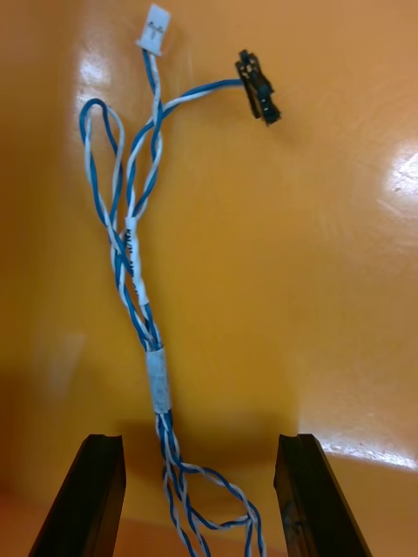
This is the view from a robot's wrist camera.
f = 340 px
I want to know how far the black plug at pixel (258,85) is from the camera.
68mm
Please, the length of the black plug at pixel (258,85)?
15mm
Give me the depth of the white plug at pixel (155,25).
74mm
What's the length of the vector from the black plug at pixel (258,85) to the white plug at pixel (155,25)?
28mm
